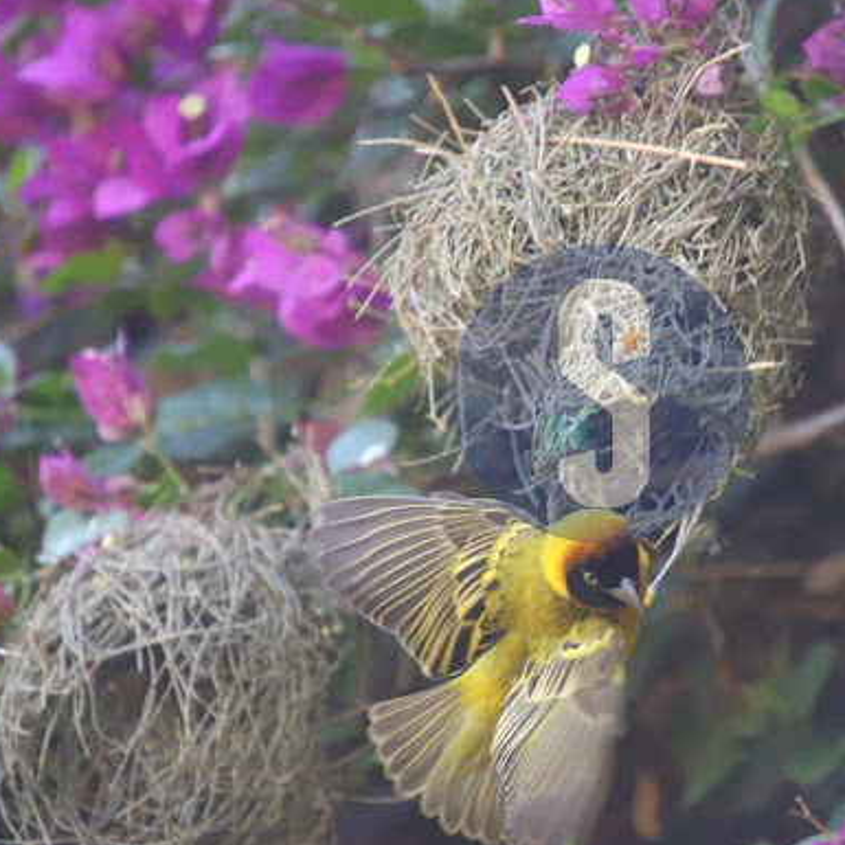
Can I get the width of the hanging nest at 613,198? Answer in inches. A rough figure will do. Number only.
5

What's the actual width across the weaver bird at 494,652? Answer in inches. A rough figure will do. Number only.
4

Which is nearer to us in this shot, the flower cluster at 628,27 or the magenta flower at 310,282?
flower cluster

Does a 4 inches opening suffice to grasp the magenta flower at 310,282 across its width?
Yes.

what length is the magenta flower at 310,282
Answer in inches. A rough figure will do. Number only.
2

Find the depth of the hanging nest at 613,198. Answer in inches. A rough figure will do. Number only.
23

